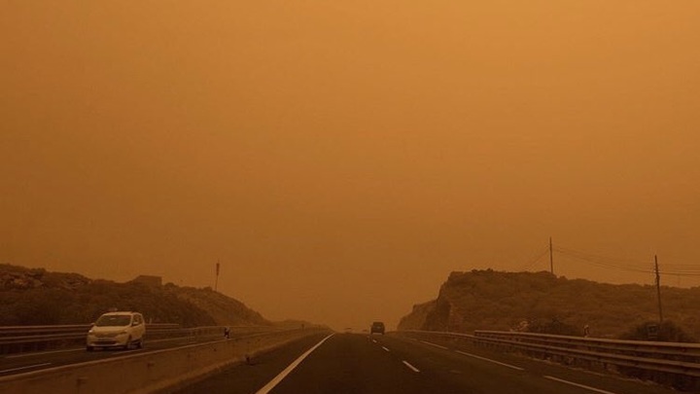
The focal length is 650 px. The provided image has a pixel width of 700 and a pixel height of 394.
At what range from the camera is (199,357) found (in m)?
17.1

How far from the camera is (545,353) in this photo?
28.0 meters

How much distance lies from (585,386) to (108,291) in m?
65.2

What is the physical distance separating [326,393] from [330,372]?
215 inches

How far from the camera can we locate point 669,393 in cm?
1506

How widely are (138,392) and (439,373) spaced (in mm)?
9838

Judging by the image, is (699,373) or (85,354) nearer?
(699,373)

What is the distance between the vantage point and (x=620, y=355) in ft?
66.0

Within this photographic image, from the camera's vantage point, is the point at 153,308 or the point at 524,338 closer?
the point at 524,338

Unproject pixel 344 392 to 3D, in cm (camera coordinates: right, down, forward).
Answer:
(-11, 414, 1383)

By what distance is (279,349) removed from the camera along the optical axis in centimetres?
3216

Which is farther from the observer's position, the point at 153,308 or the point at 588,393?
the point at 153,308

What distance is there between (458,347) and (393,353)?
386 inches

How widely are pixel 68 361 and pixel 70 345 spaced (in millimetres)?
14525

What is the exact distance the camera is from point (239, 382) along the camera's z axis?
50.8 feet

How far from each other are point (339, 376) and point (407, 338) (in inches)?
1685

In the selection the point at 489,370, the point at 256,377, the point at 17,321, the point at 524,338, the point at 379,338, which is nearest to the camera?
the point at 256,377

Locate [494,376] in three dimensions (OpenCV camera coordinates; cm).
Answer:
(395, 493, 1789)

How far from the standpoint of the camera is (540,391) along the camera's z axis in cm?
1424

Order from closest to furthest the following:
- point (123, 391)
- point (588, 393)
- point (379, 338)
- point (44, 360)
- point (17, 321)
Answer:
1. point (123, 391)
2. point (588, 393)
3. point (44, 360)
4. point (17, 321)
5. point (379, 338)

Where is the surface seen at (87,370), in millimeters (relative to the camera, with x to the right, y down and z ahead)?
(-3595, 2366, 8930)

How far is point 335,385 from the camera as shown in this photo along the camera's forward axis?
15.2 meters

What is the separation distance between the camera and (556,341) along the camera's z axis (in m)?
26.5
